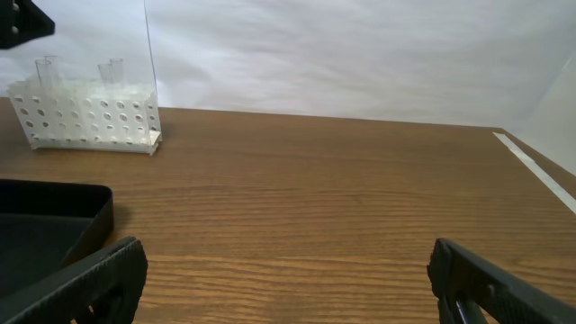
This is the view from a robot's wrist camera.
true distance the rack seen at <91, 114> to the surface at <242, 201> (m): 0.252
measured depth of the rack seen at <91, 114> (m): 0.416
estimated depth of the white wall seen at <342, 54> (m): 0.580
